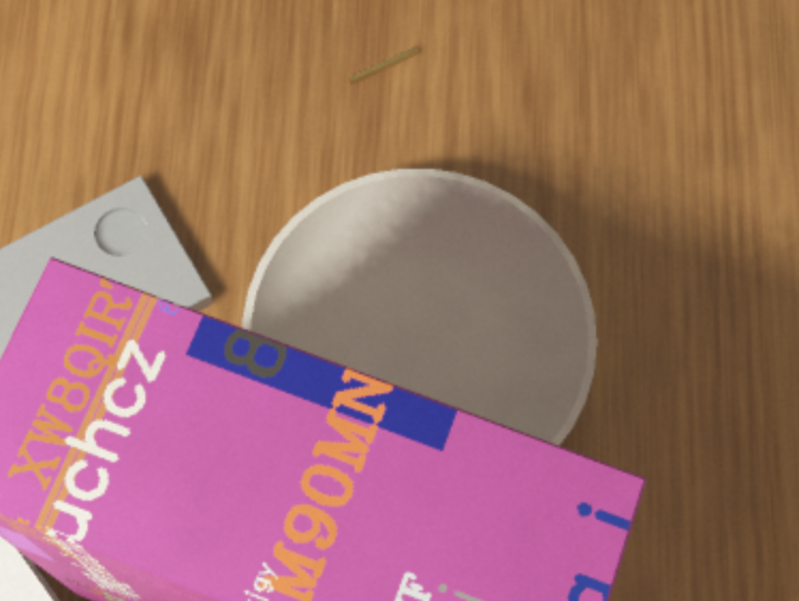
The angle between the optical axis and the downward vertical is 18°.
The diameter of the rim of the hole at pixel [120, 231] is 0.8in.
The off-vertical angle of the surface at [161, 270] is 90°.
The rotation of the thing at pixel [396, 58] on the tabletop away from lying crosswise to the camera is 28°.
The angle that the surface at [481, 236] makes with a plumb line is 48°.
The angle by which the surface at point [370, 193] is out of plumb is 34°.
